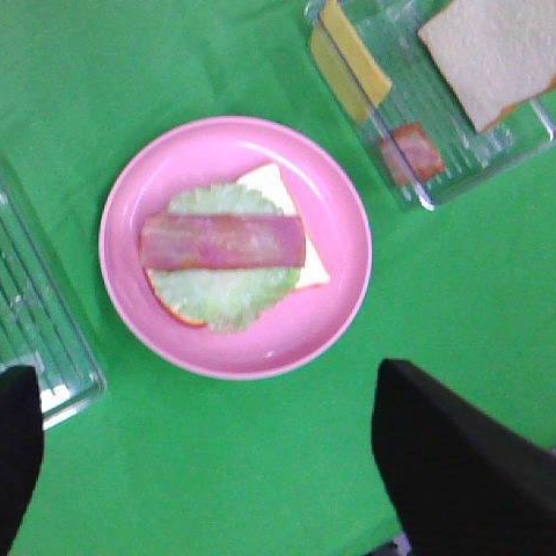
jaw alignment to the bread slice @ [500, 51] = 23 cm right, then 6 cm up
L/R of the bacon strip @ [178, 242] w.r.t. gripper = left
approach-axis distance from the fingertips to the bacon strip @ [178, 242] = 30 cm
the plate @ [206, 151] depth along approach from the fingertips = 36 cm
